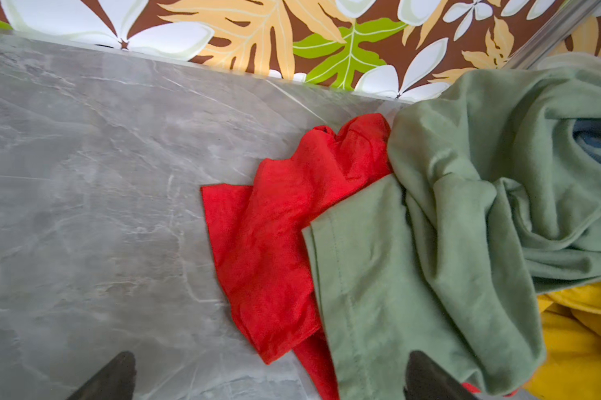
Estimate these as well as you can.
Which side would I find the cloth located at (x=511, y=220) on relative to my fingers, left or right?
a. left
b. right
b
how far do I still have to push forward to be even with the cloth located at (x=511, y=220)
a. 17.4 cm
b. 11.0 cm
b
